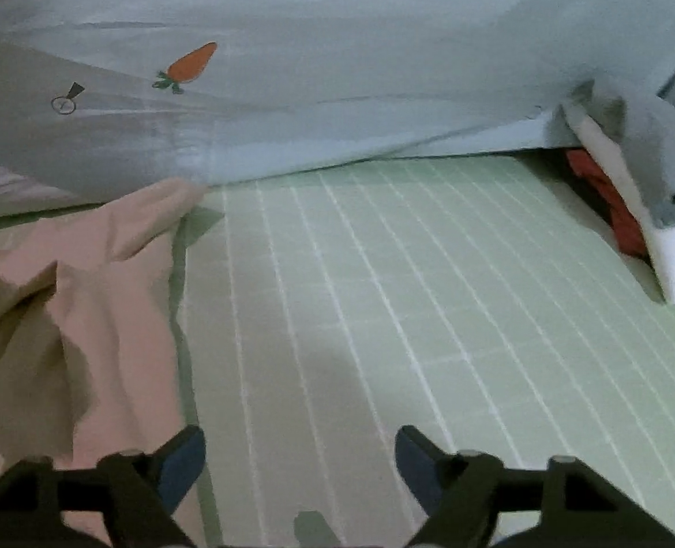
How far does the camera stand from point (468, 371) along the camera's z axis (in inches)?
10.95

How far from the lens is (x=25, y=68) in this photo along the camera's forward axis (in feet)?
1.000

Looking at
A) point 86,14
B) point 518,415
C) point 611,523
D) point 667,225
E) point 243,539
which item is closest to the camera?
point 611,523

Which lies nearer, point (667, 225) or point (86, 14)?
point (86, 14)

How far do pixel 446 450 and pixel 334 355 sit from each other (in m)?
0.098

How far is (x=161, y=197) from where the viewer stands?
39.7cm

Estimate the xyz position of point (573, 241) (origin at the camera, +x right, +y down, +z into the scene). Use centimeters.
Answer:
(26.5, -4.2, 43.4)

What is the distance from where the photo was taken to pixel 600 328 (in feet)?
1.057

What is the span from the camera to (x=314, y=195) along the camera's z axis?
1.520ft

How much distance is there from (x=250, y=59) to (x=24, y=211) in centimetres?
32.3

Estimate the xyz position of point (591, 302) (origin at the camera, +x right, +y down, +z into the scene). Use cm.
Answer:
(23.6, 2.0, 35.0)

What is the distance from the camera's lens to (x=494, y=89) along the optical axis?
478mm

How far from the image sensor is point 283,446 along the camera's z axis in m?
0.227

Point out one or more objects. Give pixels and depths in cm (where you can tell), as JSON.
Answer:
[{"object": "green lined bed sheet", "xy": [411, 302], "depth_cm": 33.2}, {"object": "pinkish-beige garment", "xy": [93, 302]}, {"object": "red cloth", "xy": [626, 229], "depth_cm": 42.7}]

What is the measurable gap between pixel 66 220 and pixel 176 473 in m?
0.424

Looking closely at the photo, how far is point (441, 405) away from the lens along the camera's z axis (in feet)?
0.837

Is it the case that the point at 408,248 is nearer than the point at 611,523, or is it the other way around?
the point at 611,523

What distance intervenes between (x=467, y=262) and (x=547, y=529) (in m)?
0.341
